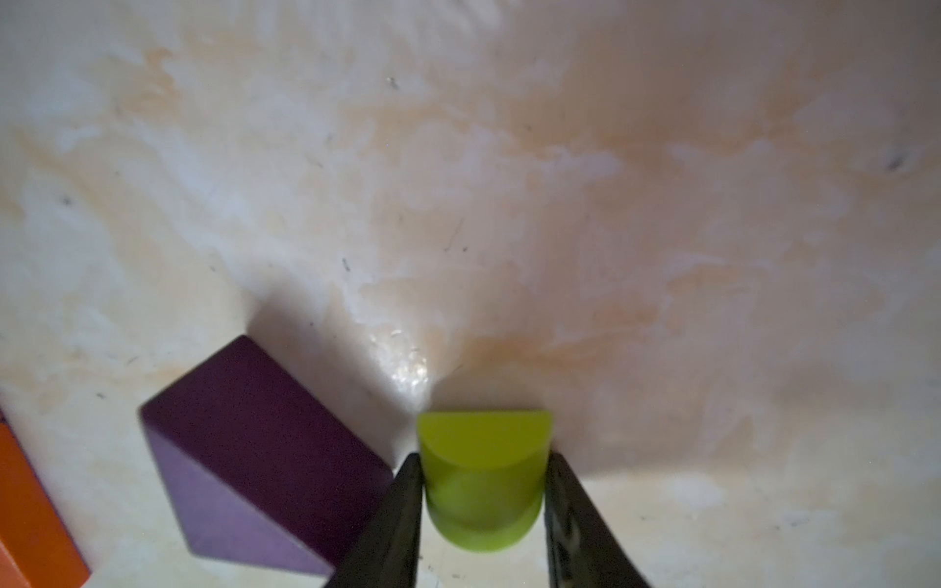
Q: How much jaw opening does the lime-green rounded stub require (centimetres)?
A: 3.2 cm wide.
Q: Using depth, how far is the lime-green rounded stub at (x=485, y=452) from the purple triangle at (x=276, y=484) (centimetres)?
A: 4.9 cm or so.
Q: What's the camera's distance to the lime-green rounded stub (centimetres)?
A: I'd estimate 8.4 cm.
